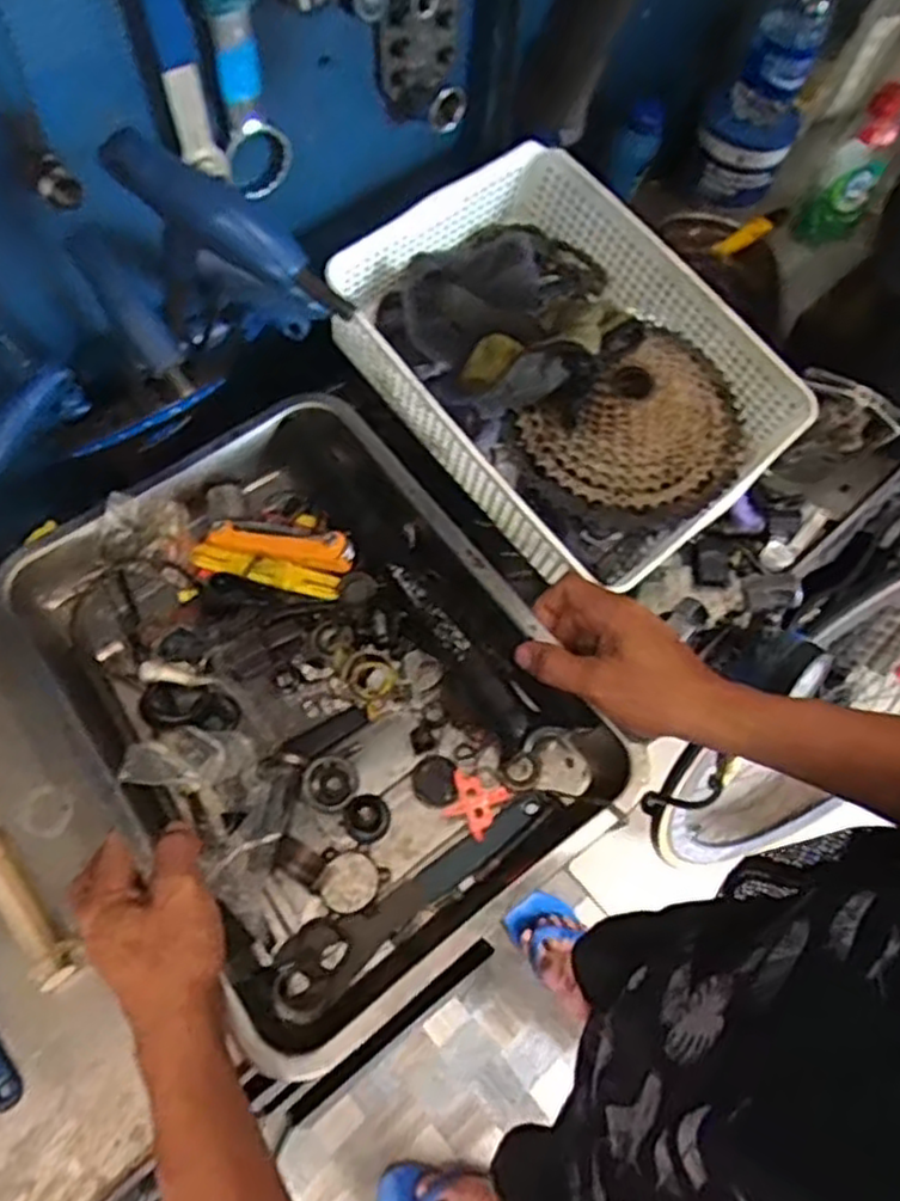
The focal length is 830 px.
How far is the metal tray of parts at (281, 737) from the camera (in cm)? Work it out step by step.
Edge pixels: (190, 455), (471, 949)
True size ~ 39.0 cm
Apparent size = sqrt((471 - 190)**2 + (949 - 455)**2) = 568 px
Depth = focal length * true size / apparent size = 830 * 39.0 / 568 = 57.0 cm
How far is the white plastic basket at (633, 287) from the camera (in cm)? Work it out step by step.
Edge pixels: (421, 199), (712, 526)
True size ~ 35.0 cm
Apparent size = sqrt((712 - 421)**2 + (526 - 199)**2) = 438 px
Depth = focal length * true size / apparent size = 830 * 35.0 / 438 = 66.3 cm
